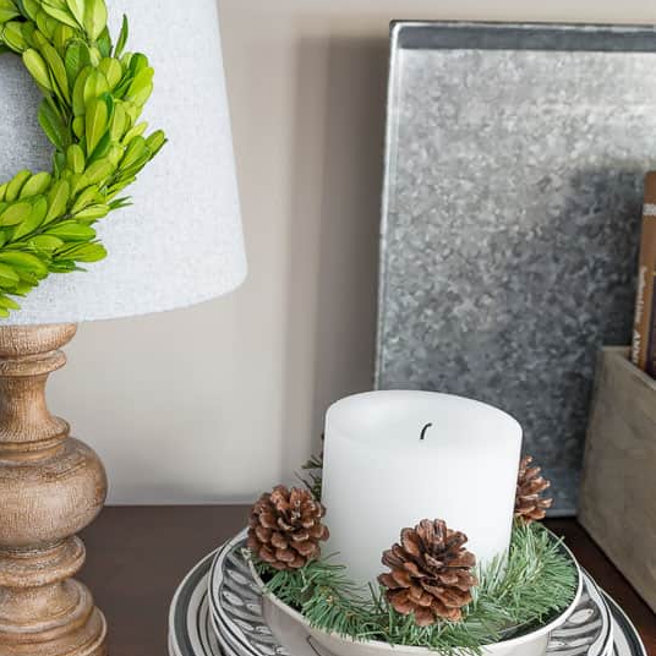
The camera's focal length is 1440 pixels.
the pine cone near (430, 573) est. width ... 0.050 m.
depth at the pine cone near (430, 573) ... 0.770 m.
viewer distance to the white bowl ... 0.785 m.
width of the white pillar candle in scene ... 0.107 m.
